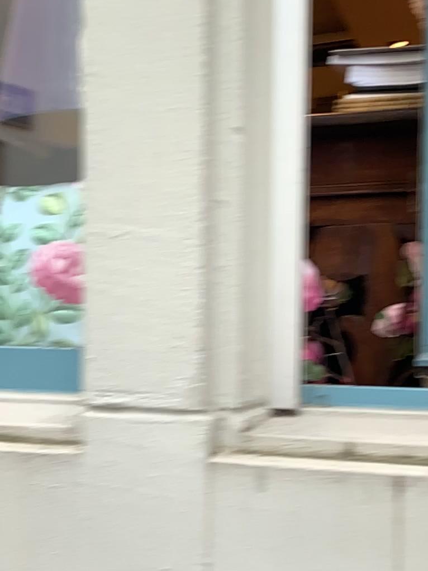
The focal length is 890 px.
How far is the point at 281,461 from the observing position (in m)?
0.70

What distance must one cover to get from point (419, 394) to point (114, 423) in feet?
0.95

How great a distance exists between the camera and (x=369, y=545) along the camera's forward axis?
2.22 ft

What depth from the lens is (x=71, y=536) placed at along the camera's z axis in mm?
765

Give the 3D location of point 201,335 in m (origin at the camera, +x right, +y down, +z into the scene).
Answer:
(-0.01, 0.04, 0.77)

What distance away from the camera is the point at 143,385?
2.63 ft

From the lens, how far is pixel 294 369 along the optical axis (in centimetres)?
81

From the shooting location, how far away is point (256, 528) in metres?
0.71

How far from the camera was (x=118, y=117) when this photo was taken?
2.52ft

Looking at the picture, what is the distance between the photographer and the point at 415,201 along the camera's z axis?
1.42 m

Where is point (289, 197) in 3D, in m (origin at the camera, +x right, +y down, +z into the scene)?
(0.07, -0.08, 0.80)

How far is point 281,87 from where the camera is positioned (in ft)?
2.67

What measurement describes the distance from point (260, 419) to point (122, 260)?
0.19 m

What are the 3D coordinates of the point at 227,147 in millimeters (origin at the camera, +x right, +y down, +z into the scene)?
(12, -121, 790)
